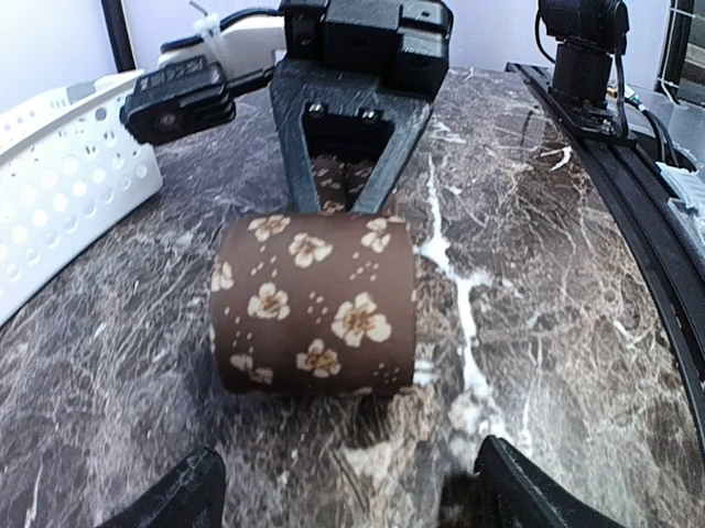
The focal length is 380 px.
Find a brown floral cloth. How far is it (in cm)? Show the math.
Pixel: (312, 305)
Edges: (212, 304), (412, 304)
Span in the image = 412 - 212 = 200 px
Real span ≈ 4.9 cm
Depth = focal length * real span / span in the image = 380 * 4.9 / 200 = 9.3 cm
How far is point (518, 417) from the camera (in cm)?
11.0
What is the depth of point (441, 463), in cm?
10.2
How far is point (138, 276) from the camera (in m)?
0.176
